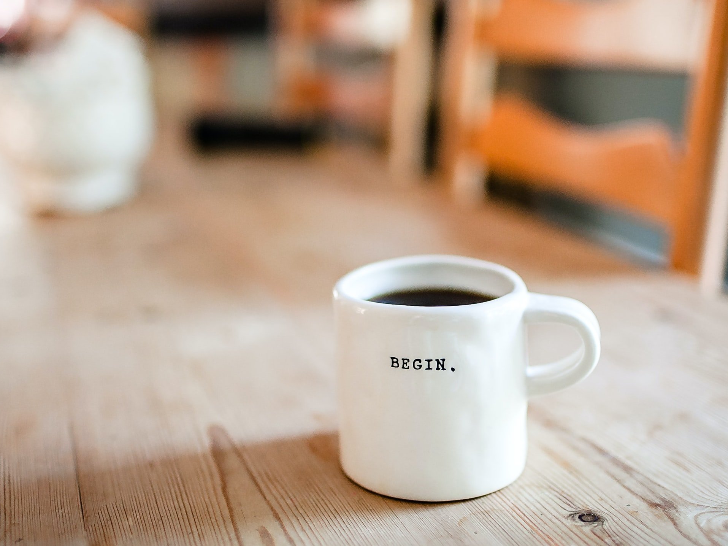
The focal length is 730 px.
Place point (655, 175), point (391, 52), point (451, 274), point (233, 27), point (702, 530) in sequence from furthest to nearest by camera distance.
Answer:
point (233, 27)
point (391, 52)
point (655, 175)
point (451, 274)
point (702, 530)

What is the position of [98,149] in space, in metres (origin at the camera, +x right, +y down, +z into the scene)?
(-0.41, -0.19, 1.14)

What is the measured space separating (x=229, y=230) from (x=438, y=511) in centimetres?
73

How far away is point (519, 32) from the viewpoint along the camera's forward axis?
108 centimetres

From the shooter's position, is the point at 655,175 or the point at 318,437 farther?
the point at 655,175

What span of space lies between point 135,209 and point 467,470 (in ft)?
3.03

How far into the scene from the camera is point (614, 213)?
3.34 feet

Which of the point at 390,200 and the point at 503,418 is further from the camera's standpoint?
the point at 390,200

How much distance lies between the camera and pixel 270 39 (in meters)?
2.28

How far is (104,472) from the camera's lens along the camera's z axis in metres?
0.44

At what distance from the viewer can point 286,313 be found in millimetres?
720

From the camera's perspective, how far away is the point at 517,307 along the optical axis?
1.28ft

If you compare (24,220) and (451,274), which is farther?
(24,220)

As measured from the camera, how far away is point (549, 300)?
0.40 m

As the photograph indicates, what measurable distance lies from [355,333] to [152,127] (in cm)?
188

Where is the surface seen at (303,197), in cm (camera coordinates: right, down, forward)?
(-11, -13, 127)

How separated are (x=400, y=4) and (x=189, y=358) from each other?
39.2 inches

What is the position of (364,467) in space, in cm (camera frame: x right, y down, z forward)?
(0, 11, 41)

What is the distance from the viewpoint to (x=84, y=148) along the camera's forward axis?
3.68 feet

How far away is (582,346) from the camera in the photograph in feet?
1.33

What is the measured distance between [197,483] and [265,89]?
214 cm

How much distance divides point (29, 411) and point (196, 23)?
78.0 inches

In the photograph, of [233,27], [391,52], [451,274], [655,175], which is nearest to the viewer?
[451,274]
